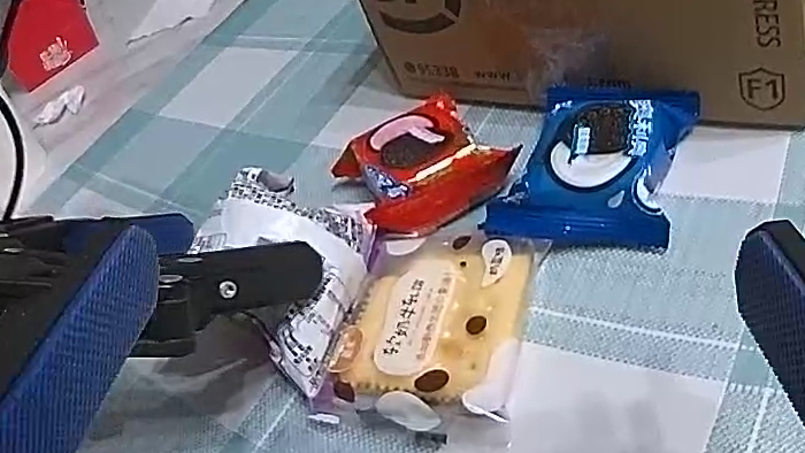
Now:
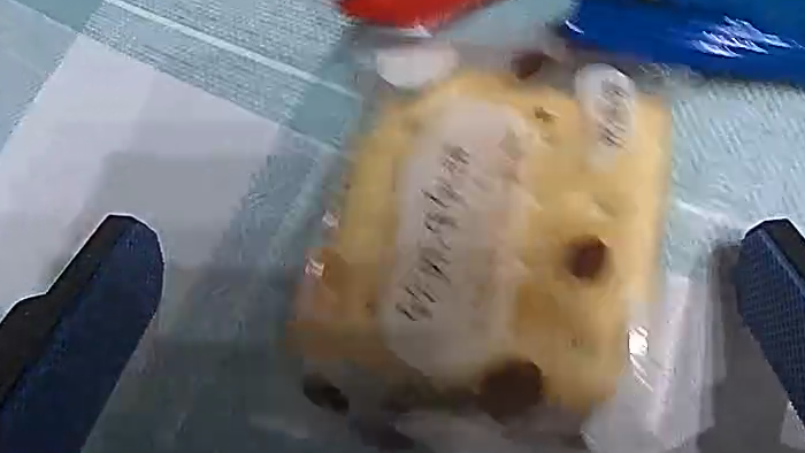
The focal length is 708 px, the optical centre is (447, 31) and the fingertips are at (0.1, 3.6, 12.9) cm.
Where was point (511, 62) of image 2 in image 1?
[452, 241]
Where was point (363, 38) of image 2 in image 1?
[382, 237]
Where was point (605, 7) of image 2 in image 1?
[498, 211]
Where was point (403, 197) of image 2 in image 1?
[390, 303]
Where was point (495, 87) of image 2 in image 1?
[441, 253]
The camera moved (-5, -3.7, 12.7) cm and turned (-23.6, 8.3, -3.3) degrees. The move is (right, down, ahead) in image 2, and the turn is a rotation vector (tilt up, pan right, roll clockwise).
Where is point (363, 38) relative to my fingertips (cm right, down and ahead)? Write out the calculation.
Match in image 1: (382, 237)
Lens distortion: too large to triangulate
Depth ≈ 16.6 cm
Right of the camera = (x - centre x) × depth / focal length = (363 - 447) × 16.6 / 708 = -2.0 cm
Down from the camera = (y - centre y) × depth / focal length = (38 - 31) × 16.6 / 708 = 0.2 cm
From the fingertips = (right, down, depth) - fingertips = (-2.0, 0.2, 16.6) - (0.1, 3.6, 12.9) = (-2.1, -3.4, 3.7) cm
Between the fingers? no
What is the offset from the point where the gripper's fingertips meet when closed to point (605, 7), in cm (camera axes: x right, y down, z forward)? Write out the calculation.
Match in image 1: (498, 211)
Lens distortion: small
Without the rotation = (498, 211) rotated by (23.6, -8.3, 3.3) degrees = (392, -86)
Parallax in x = 392 - 605 = -213 px
Pixels from centre = 392 - 447 = -55 px
Depth = (focal length × move right - pixels from centre × move ahead) / parallax = (708 × (-5) - (-55) × 12.7) / (-213) = (-3540 - (-698.5)) / (-213) = -2841.5 / (-213) = 13.3 cm
Right of the camera = (x - centre x) × depth / focal length = (605 - 447) × 13.3 / 708 = 3.0 cm
Down from the camera = (y - centre y) × depth / focal length = (7 - 31) × 13.3 / 708 = -0.5 cm
From the fingertips = (right, down, depth) - fingertips = (3.0, -0.5, 13.3) - (0.1, 3.6, 12.9) = (2.9, -4.1, 0.4) cm
Between the fingers? no
